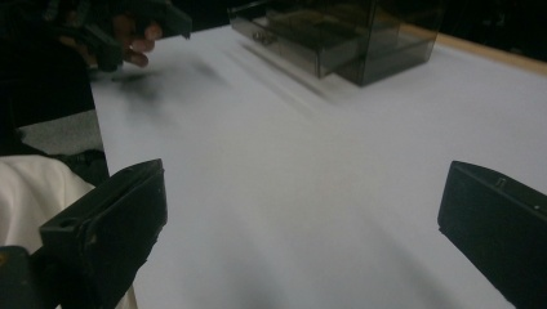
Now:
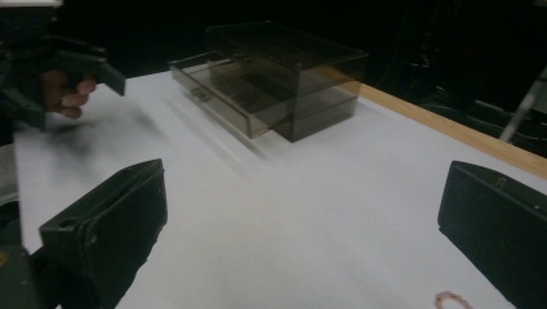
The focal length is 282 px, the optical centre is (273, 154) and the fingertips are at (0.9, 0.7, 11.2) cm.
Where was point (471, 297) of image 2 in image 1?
out of view
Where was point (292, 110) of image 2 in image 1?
[364, 49]
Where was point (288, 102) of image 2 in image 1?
[359, 42]
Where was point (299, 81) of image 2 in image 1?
[375, 14]
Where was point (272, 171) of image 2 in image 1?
[341, 114]
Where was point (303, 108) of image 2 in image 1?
[376, 49]
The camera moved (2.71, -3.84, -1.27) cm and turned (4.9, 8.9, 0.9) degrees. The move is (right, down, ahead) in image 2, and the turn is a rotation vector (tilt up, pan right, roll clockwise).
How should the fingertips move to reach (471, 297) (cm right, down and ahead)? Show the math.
In image 1: out of view, so can't triangulate
Estimated depth ≈ 22.0 cm
Right of the camera ≈ 15.7 cm
Down from the camera ≈ 11.3 cm
Offset = (right, down, depth) − fingertips = (15.7, 11.3, 22.0) − (0.9, 0.7, 11.2) = (14.8, 10.6, 10.8) cm
Between the fingers? no
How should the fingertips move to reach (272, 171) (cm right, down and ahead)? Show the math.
In image 1: (341, 114)
Lens distortion: small
With the camera's turn undone = (341, 114) rotated by (-4.9, -8.9, -0.9) degrees = (295, 138)
Parallax in y = 138 − 171 = -33 px
Pixels from centre = 138 − 154 = -16 px
Depth = (focal length × move down − pixels from centre × move ahead) / parallax = (282 × (-3.84) − (-16) × (-1.27)) / (-33) = (-1082.88 − 20.32) / (-33) = -1103.2 / (-33) = 33.4 cm
Right of the camera ≈ 0.0 cm
Down from the camera ≈ 2.1 cm
Offset = (right, down, depth) − fingertips = (0.0, 2.1, 33.4) − (0.9, 0.7, 11.2) = (-0.9, 1.4, 22.2) cm
Between the fingers? no
